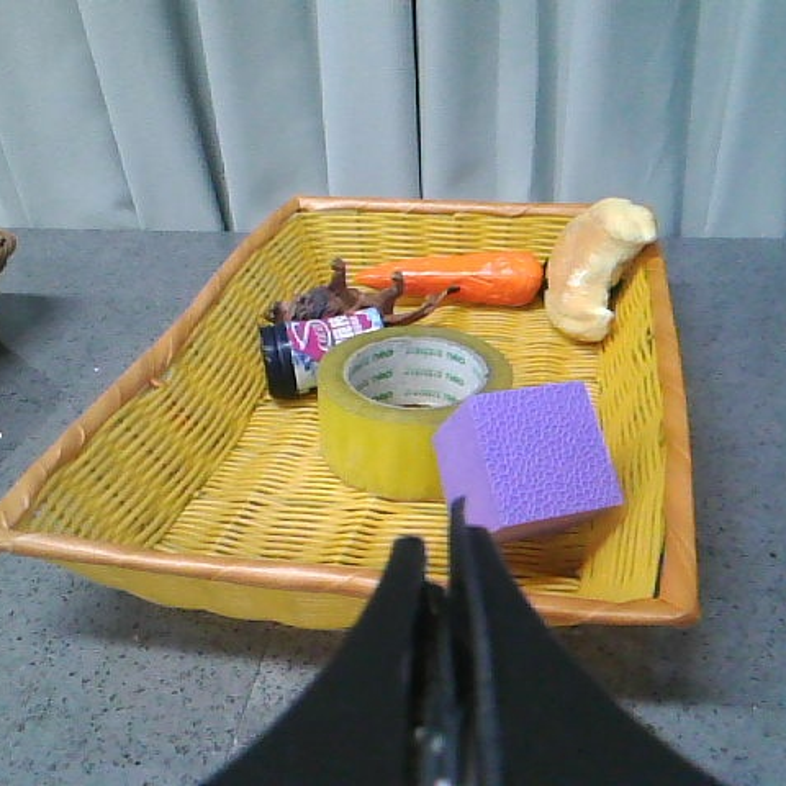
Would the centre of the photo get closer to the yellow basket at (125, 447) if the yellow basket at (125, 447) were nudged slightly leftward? no
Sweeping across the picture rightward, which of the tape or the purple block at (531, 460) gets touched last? the purple block
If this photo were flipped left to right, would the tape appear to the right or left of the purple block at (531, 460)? right
